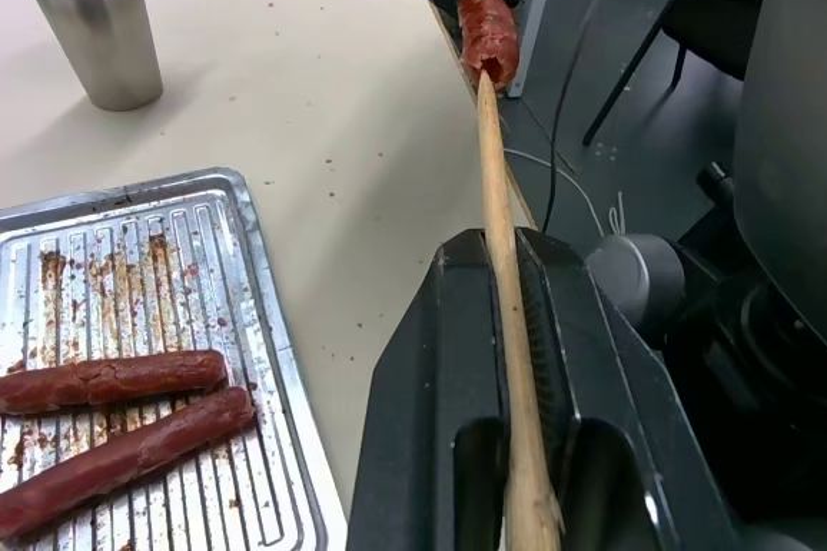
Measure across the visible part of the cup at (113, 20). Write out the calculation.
True size ≈ 5.9 cm
Edge pixels: (63, 49), (144, 4)
Size in the image = √((144 − 63)² + (49 − 4)²) = 93 px
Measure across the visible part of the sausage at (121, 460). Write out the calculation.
True size ≈ 1.7 cm
Edge pixels: (111, 439), (130, 479)
Size in the image = √((130 − 111)² + (479 − 439)²) = 44 px
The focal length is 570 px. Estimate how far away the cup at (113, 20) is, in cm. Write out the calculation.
Distance = focal length × true size ÷ size in the image = 570 × 5.9 ÷ 93 = 36.2 cm
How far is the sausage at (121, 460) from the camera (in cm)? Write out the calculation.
Distance = focal length × true size ÷ size in the image = 570 × 1.7 ÷ 44 = 22.0 cm
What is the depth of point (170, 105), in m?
0.404
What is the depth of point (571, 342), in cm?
6.5
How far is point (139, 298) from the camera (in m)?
0.290
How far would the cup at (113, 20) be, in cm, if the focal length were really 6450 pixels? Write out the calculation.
Distance = focal length × true size ÷ size in the image = 6450 × 5.9 ÷ 93 = 409.2 cm
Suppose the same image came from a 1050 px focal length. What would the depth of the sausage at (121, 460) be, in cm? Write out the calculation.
Distance = focal length × true size ÷ size in the image = 1050 × 1.7 ÷ 44 = 40.6 cm
